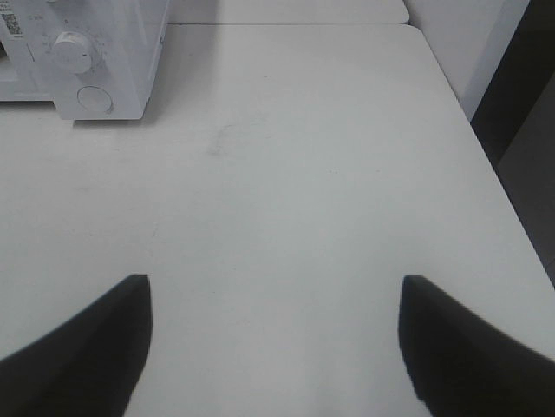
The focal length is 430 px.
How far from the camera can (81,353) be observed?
7.8cm

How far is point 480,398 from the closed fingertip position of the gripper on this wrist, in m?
0.055

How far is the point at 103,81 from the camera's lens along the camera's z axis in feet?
1.525

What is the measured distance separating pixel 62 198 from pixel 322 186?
269mm

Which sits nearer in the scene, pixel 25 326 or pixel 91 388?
pixel 91 388

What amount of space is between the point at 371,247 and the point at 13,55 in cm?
40.3

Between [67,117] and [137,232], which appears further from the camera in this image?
[67,117]

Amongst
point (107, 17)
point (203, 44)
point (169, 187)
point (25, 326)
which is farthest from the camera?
point (203, 44)

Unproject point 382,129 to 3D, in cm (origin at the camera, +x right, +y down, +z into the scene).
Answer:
(12.8, -7.7, 53.0)

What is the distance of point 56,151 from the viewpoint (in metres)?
0.492

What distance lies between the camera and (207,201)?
44.7cm

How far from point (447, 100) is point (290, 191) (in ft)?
0.870

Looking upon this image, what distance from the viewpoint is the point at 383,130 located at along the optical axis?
0.527 m

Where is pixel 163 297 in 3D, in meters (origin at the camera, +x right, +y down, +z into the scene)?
(-0.098, 0.091, 0.375)

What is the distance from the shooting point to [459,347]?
0.296 ft

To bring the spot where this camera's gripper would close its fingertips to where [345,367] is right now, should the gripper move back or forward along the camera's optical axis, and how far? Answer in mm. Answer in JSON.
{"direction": "forward", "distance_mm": 218}

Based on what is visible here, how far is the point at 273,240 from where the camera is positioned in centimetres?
41.6

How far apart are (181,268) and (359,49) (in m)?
0.430

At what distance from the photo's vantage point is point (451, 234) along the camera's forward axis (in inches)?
16.76

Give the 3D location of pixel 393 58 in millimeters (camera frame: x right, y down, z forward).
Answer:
(168, -194, 633)

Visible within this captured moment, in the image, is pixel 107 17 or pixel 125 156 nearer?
pixel 107 17

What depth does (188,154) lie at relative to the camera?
1.616ft

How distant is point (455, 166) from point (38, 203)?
1.462 feet

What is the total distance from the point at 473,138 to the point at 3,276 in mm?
514

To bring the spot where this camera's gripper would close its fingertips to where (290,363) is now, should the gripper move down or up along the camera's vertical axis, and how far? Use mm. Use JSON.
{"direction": "down", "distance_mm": 102}

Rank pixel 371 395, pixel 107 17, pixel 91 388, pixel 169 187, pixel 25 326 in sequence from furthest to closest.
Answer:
1. pixel 169 187
2. pixel 107 17
3. pixel 25 326
4. pixel 371 395
5. pixel 91 388

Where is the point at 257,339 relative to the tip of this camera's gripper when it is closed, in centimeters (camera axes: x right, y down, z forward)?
(-1.7, 8.8, 23.2)
